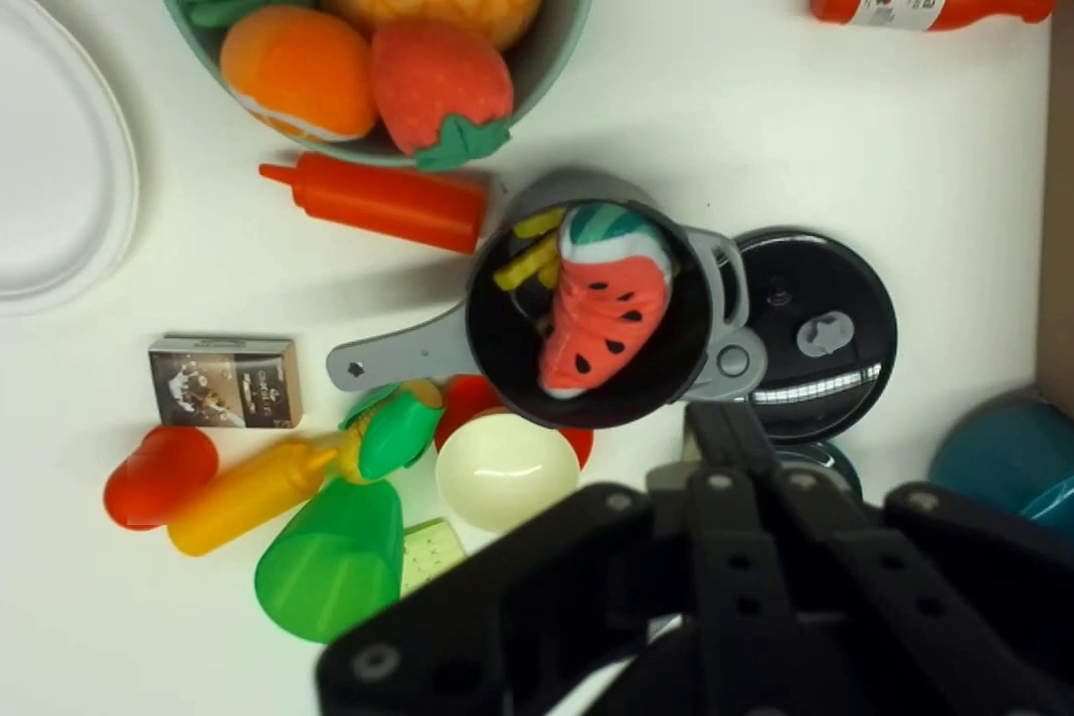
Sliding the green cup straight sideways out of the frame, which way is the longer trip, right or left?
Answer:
Right.
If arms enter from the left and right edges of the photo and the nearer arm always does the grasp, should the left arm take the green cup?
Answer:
Yes.
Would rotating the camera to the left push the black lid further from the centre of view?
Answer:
Yes.
